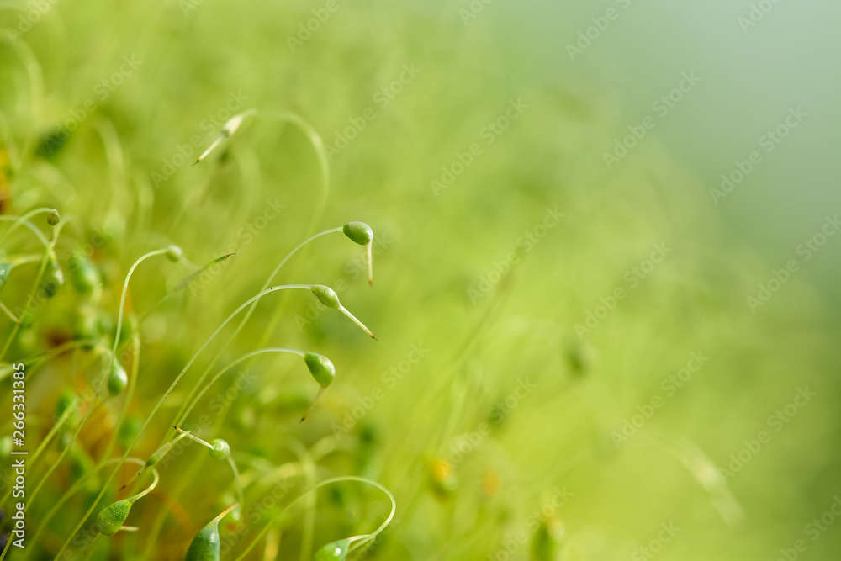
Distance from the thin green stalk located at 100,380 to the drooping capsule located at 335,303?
~14 mm
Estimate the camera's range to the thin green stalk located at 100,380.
~48 mm
